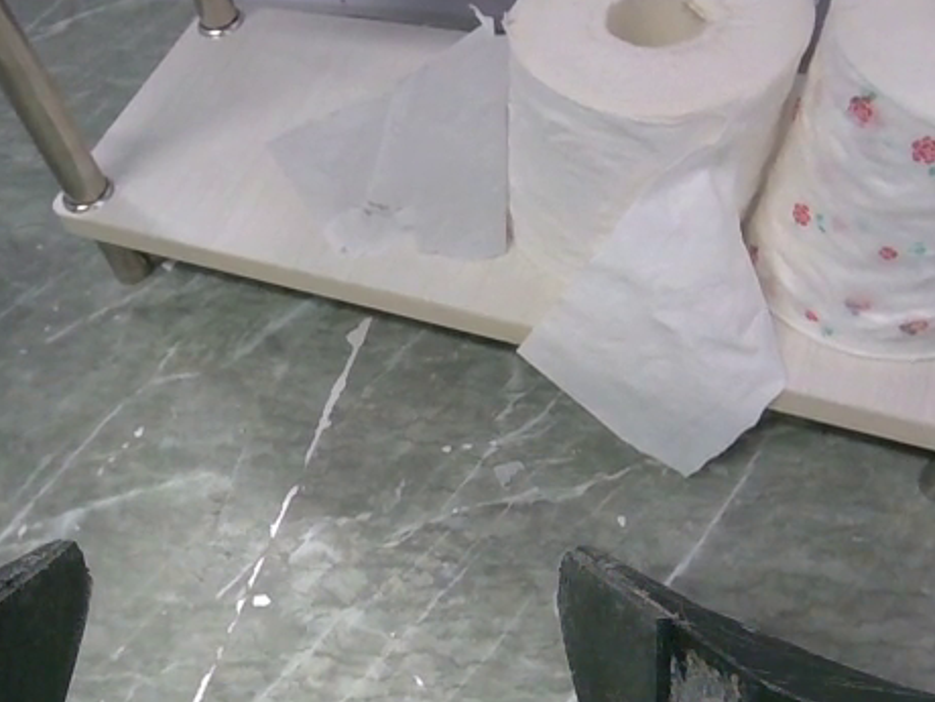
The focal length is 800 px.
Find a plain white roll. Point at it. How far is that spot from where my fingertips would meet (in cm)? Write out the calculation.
Where the fingertips would meet: at (336, 554), depth ~ 14.9 cm
Plain white roll: at (633, 74), depth ~ 28.9 cm
Forward = object depth - fingertip depth = 28.9 - 14.9 = 14.0 cm
Right of the fingertips ~ 10.5 cm
Down from the fingertips ~ -15.9 cm
Distance = sqrt(forward**2 + right**2 + down**2) = sqrt(14.0**2 + 10.5**2 + (-15.9)**2) = 23.6 cm
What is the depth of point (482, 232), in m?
0.38
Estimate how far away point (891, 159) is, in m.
0.26
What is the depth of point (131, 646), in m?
0.39
